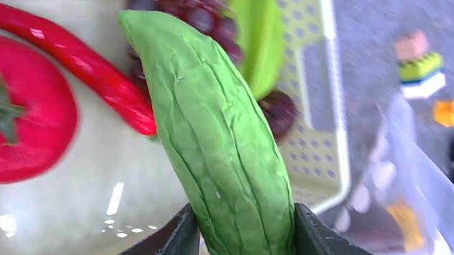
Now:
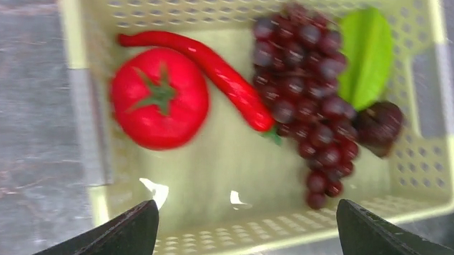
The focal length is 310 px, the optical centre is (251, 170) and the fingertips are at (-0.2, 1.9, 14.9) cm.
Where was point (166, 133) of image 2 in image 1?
[15, 165]
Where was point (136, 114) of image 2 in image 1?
out of view
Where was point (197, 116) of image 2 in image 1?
[61, 134]
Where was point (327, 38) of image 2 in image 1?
[221, 27]
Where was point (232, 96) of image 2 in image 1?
[107, 95]
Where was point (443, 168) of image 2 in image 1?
[333, 160]
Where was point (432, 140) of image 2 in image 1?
[323, 133]
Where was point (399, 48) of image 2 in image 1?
[289, 35]
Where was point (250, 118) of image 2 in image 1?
[133, 121]
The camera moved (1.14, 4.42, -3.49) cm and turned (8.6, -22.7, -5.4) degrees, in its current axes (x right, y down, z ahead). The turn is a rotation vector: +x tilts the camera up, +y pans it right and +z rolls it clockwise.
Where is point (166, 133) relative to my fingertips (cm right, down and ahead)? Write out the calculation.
Match in image 1: (15, 165)
Lens distortion: small
Corrected for the turn = (15, 165) rotated by (-8.6, 22.7, 5.4) degrees = (169, 196)
Shift in y = 196 - 133 = 63 px
Pixels from centre = 196 - 170 = 26 px
Depth = (focal length × move down - pixels from centre × move ahead) / shift = (310 × 4.42 - 26 × (-3.49)) / 63 = (1370.2 - (-90.74)) / 63 = 1460.94 / 63 = 23.2 cm
Right of the camera = (x - centre x) × depth / focal length = (166 - 251) × 23.2 / 310 = -6.4 cm
Down from the camera = (y - centre y) × depth / focal length = (133 - 170) × 23.2 / 310 = -2.8 cm
Offset = (right, down, depth) - fingertips = (-6.4, -2.8, 23.2) - (-0.2, 1.9, 14.9) = (-6.2, -4.7, 8.3) cm
Is that point where the fingertips would close? no
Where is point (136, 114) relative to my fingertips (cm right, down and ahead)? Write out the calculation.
Match in image 1: out of view, so can't triangulate
Depth ≈ 22.8 cm
Right of the camera = (x - centre x) × depth / focal length = (136 - 251) × 22.8 / 310 = -8.5 cm
Down from the camera = (y - centre y) × depth / focal length = (114 - 170) × 22.8 / 310 = -4.1 cm
Offset = (right, down, depth) - fingertips = (-8.5, -4.1, 22.8) - (-0.2, 1.9, 14.9) = (-8.3, -6.0, 7.9) cm
Is that point where the fingertips would close? no
